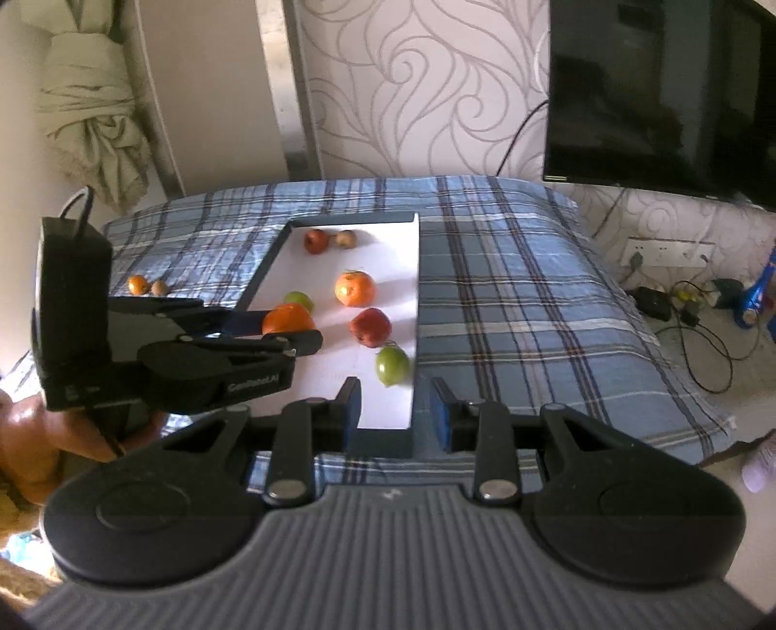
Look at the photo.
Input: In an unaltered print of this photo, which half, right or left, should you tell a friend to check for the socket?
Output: Right.
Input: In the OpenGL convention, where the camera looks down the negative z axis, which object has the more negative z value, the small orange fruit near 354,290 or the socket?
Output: The socket.
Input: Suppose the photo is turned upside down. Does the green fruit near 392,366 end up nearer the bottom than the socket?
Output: No.
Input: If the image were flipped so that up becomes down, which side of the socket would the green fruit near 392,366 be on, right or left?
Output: Left.
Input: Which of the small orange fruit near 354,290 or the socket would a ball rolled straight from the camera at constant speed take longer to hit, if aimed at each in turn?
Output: The socket.
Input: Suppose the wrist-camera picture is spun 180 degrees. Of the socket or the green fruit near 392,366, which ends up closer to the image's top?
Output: The green fruit.
